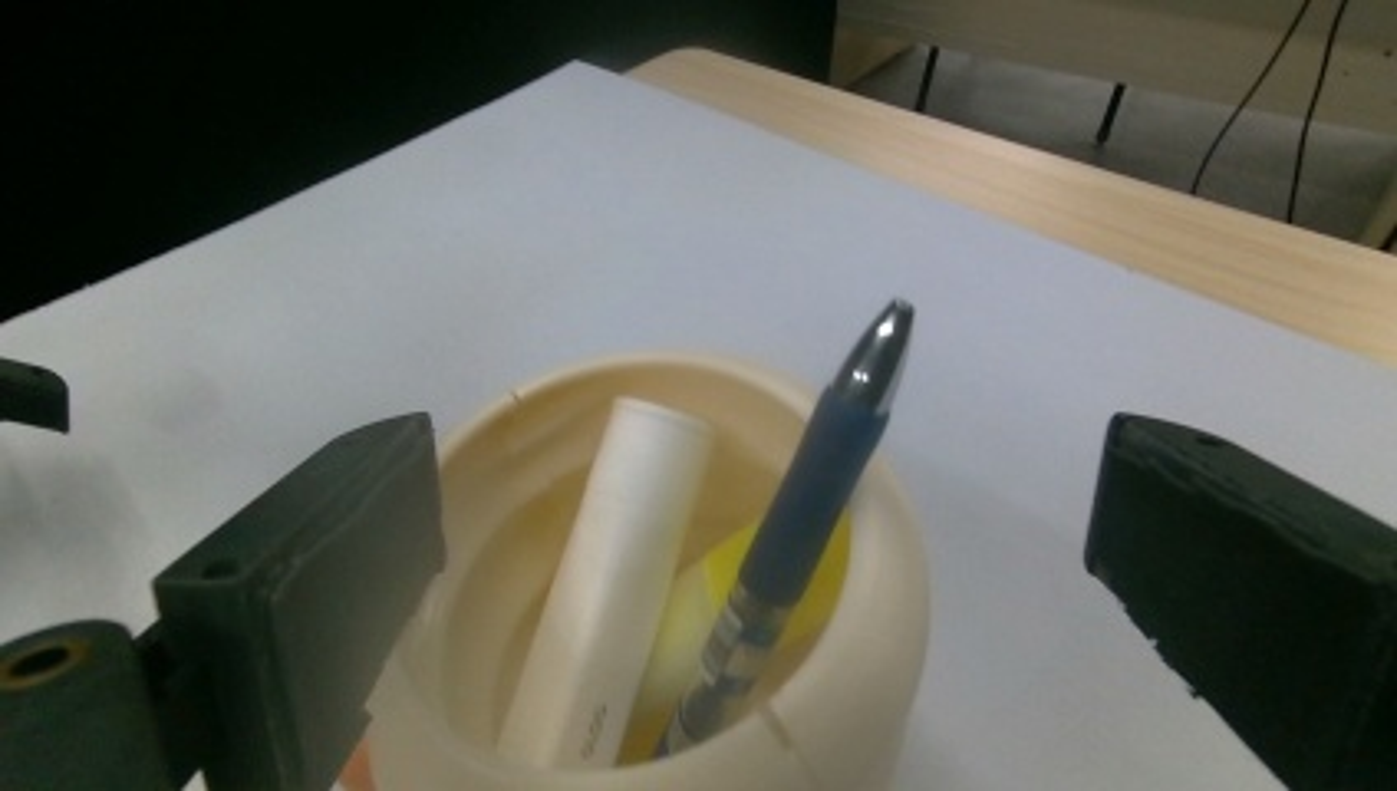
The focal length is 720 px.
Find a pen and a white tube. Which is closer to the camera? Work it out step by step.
Pen: pixel (845, 423), depth ≈ 10.9 cm
White tube: pixel (598, 624), depth ≈ 14.5 cm
Comparison: 10.9 < 14.5
Closer: pen
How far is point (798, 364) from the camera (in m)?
0.278
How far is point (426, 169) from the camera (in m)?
0.432
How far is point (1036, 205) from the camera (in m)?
0.366
